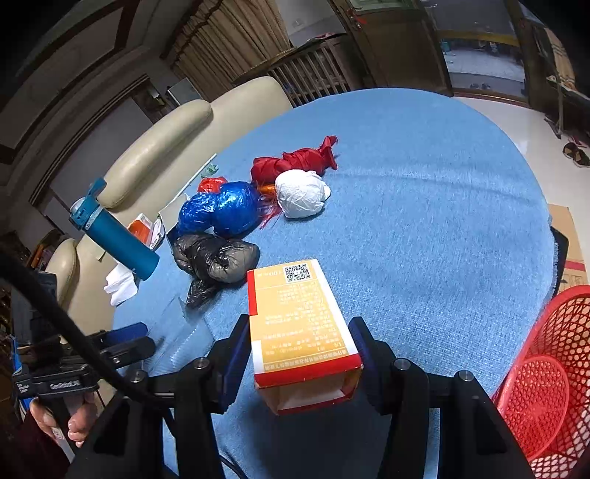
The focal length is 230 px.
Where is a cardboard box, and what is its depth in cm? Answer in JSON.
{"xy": [308, 363], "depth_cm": 8.8}
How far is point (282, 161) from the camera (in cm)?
25.3
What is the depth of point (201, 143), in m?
0.680
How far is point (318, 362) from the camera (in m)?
0.089
